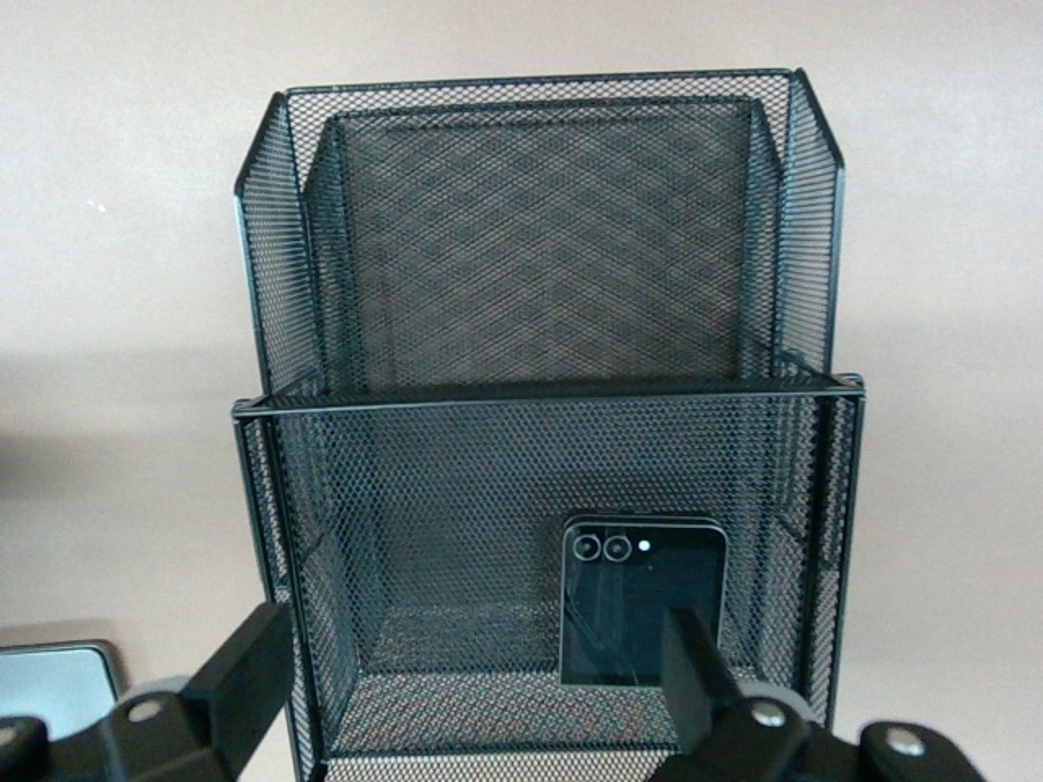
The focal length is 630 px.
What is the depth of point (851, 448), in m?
0.26
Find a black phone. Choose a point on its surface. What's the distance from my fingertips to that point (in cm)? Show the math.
Where the fingertips would meet: pixel (483, 623), depth ≈ 16.4 cm
Black phone: pixel (631, 566), depth ≈ 27.1 cm
Ahead = object depth − fingertip depth = 27.1 − 16.4 = 10.7 cm
Right of the fingertips ≈ 5.6 cm
Down from the fingertips ≈ 1.5 cm
Straight-line distance = √(ahead² + right² + down²) = √(10.7² + 5.6² + 1.5²) = 12.2 cm
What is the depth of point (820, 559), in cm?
28.1
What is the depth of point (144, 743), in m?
0.10
